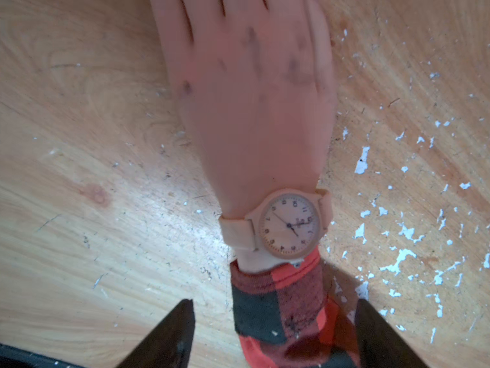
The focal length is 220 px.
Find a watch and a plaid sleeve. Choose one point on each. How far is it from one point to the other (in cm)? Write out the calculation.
Watch: pixel (284, 227), depth ~ 10.0 cm
Plaid sleeve: pixel (297, 335), depth ~ 12.0 cm
Gap in the image plane ~ 6.0 cm
Depth gap = 12.0 - 10.0 = 2.0 cm
Total distance = sqrt(gap in the image plane**2 + depth gap**2) = sqrt(6.0**2 + 2.0**2) = 6.3 cm
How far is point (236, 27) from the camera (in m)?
0.090
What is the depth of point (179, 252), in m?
0.147
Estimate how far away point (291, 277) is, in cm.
11.3
